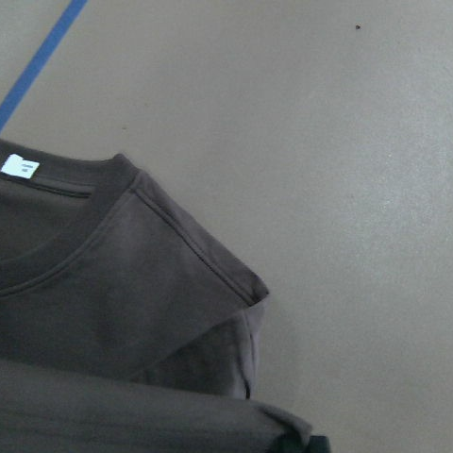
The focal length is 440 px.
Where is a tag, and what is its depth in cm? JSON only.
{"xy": [16, 167], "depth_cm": 26.3}
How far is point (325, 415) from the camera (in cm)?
23.7
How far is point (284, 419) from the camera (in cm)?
16.3
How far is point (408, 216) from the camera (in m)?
0.271
